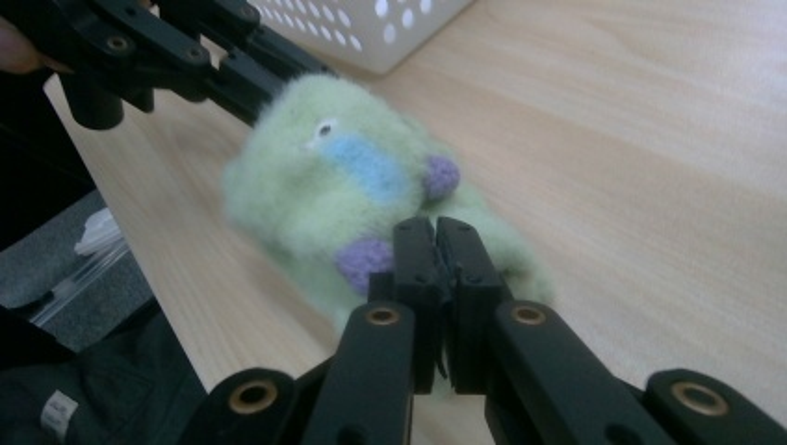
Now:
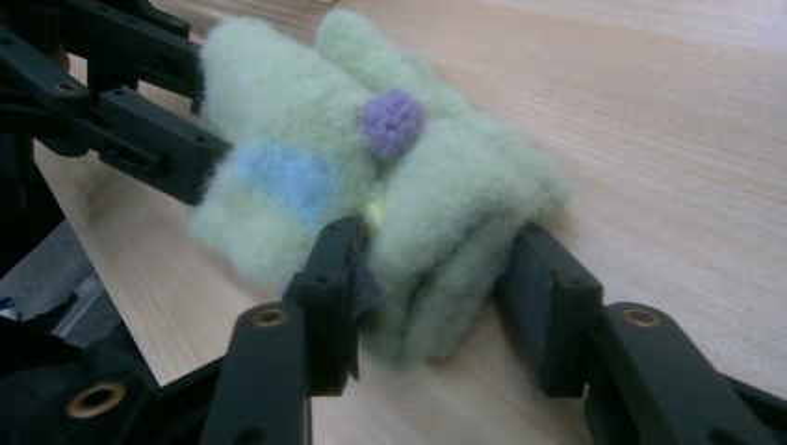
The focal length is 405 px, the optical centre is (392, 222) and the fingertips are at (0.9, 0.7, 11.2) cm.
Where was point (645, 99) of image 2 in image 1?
[637, 200]
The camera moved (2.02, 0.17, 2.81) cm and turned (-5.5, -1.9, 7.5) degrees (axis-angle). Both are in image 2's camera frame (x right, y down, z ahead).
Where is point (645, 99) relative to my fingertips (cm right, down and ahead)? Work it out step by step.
Match in image 1: (637, 200)
Lens distortion: small
Corrected for the turn = (637, 200) rotated by (5.5, 1.9, -7.5) degrees = (652, 126)
Shift in y = 126 - 99 = 27 px
Pixels from centre = 126 - 222 = -96 px
Depth = (focal length * move down - pixels from centre * move ahead) / shift = (405 * 0.17 - (-96) * 2.81) / 27 = (68.85 - (-269.76)) / 27 = 338.61 / 27 = 12.5 cm
Right of the camera = (x - centre x) * depth / focal length = (645 - 392) * 12.5 / 405 = 7.8 cm
Down from the camera = (y - centre y) * depth / focal length = (99 - 222) * 12.5 / 405 = -3.8 cm
Offset = (right, down, depth) - fingertips = (7.8, -3.8, 12.5) - (0.9, 0.7, 11.2) = (6.9, -4.5, 1.3) cm
If I closed now, would that point be between the fingertips? no
